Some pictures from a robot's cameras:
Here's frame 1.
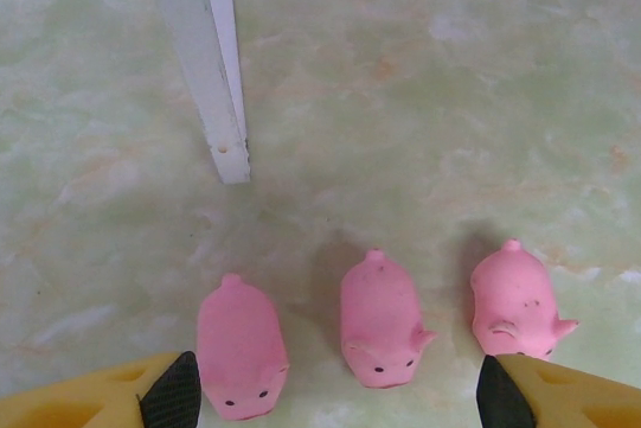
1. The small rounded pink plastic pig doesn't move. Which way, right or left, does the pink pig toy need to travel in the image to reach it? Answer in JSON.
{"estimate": "right"}
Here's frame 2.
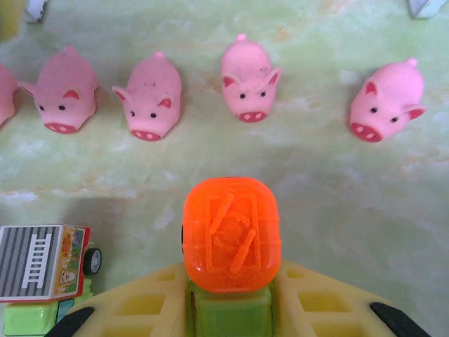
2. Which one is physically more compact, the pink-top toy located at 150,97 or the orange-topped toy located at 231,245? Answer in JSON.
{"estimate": "orange-topped toy"}
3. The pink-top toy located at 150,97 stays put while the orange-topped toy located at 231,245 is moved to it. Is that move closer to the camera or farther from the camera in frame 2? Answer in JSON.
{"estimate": "farther"}
